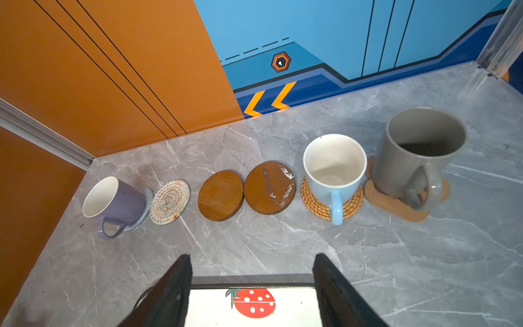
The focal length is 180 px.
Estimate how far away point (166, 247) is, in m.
0.387
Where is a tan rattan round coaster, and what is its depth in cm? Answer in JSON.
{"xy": [316, 207], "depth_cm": 33.4}
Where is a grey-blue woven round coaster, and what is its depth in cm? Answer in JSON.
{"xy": [144, 190], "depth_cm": 48.9}
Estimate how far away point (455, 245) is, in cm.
25.7
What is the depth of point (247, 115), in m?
0.552
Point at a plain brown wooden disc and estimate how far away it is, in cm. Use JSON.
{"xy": [269, 188], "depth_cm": 37.5}
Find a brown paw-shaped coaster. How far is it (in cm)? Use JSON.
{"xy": [387, 202], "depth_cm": 30.4}
